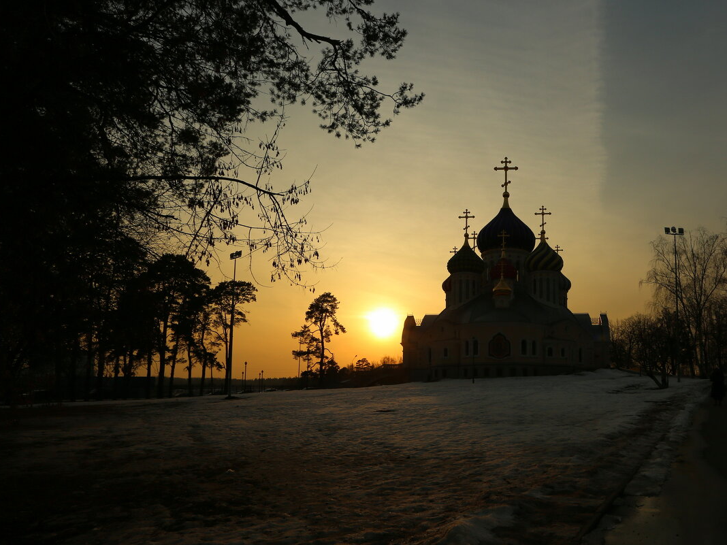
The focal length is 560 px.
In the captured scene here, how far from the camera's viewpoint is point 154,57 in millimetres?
8316

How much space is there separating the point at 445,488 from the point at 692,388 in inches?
959

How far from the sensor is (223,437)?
14.7 m

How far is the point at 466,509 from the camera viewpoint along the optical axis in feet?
23.3

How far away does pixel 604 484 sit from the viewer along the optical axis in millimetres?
8061

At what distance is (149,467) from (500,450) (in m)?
6.79

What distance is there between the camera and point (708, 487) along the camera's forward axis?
744cm

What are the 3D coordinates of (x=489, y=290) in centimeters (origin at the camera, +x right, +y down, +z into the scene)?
(1250, 183, 5560)

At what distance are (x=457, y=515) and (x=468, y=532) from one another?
101cm

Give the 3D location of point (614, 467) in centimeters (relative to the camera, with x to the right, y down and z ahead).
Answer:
(413, 321, 915)

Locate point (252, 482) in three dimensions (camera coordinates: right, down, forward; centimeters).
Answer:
(-182, 345, 928)

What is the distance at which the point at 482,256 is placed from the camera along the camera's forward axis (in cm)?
5814

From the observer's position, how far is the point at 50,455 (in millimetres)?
12168

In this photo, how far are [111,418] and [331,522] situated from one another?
16.0 meters

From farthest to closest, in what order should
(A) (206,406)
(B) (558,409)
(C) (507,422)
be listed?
(A) (206,406) → (B) (558,409) → (C) (507,422)

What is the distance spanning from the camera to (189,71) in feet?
29.3

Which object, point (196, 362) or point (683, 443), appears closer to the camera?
point (683, 443)

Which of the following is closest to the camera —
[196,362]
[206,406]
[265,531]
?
[265,531]

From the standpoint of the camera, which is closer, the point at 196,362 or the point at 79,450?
the point at 79,450

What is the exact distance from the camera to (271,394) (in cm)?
3896

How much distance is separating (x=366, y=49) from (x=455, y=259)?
159ft

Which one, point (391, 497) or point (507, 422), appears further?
point (507, 422)

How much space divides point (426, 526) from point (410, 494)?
170 cm
